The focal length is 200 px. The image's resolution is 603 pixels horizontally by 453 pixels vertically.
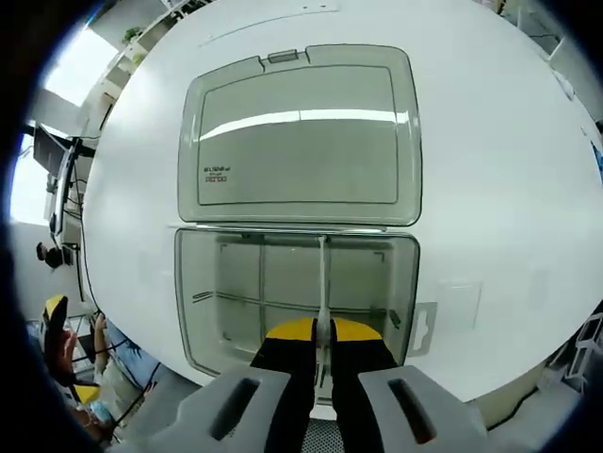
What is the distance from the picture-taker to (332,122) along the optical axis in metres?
0.11

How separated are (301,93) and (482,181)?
172mm

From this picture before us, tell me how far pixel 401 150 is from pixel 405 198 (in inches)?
1.12

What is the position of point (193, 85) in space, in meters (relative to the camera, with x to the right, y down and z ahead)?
(-0.099, -0.115, 0.104)

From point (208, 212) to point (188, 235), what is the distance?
0.97 inches

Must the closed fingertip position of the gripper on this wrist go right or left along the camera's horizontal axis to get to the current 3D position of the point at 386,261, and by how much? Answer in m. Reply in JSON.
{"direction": "right", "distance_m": 0.041}

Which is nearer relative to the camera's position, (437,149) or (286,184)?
(286,184)

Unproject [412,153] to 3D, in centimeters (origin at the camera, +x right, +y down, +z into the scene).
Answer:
(5.5, -4.4, 10.1)

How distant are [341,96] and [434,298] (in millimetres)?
163

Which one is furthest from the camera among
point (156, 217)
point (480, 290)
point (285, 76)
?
point (156, 217)

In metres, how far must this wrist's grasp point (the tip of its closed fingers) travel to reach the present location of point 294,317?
0.04

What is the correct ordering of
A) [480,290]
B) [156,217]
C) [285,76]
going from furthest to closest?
[156,217] > [480,290] > [285,76]

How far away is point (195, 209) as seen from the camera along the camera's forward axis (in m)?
0.13

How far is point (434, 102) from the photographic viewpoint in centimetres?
14.6

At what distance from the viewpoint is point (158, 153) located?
7.63 inches

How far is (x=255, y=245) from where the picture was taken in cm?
15.8

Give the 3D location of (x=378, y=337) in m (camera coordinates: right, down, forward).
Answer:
(0.030, 0.052, 0.083)

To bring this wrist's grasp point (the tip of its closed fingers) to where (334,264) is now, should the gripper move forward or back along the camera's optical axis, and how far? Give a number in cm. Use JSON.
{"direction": "forward", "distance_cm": 2.1}

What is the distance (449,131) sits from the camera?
0.14 m

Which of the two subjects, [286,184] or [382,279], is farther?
[382,279]

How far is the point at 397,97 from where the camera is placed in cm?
9.4

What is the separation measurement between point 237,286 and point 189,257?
1.96 inches

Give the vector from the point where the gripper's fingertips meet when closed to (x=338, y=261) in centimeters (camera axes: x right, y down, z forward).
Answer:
(0.5, -3.1, 2.0)

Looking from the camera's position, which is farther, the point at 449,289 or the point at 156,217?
the point at 156,217

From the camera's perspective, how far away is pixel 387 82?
0.302 feet

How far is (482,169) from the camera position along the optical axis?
0.441 ft

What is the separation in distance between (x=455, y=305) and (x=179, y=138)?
350mm
